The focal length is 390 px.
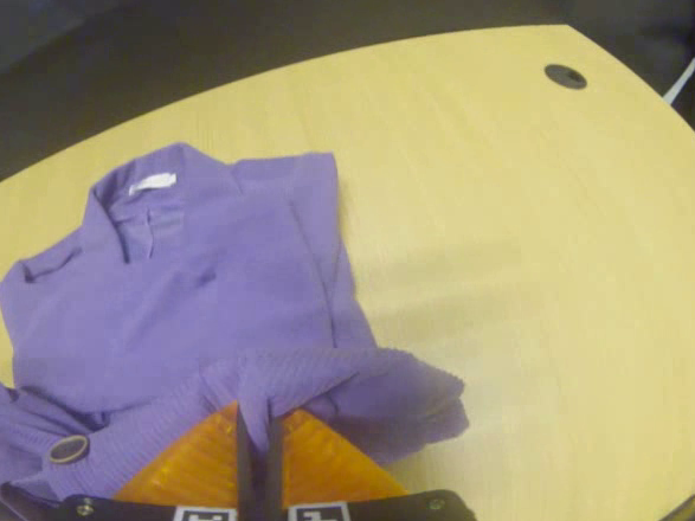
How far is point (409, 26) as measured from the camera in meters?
0.415

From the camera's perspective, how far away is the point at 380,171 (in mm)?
325

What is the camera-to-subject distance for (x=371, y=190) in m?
0.317

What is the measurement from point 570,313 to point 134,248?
367 mm

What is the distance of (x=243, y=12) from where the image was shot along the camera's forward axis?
34.7 cm

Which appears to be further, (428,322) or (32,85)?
(32,85)

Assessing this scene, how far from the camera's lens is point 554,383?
216mm

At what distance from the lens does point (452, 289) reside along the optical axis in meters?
0.261

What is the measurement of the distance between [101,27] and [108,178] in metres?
0.222

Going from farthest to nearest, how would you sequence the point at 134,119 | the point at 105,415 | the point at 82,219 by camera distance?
the point at 134,119
the point at 82,219
the point at 105,415

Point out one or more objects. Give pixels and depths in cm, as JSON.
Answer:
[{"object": "garment", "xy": [173, 294], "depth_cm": 26.9}, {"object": "table", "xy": [564, 282], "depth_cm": 24.8}]

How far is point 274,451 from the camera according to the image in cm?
10.3

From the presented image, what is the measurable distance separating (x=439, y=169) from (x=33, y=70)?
1.691ft

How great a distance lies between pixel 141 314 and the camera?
0.857 feet

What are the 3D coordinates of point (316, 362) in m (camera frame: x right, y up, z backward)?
(-0.010, -0.043, -0.137)

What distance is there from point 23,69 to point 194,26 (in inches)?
9.78

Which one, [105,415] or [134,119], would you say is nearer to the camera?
[105,415]

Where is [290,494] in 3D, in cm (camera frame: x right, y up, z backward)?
(-1.0, -7.0, -8.2)
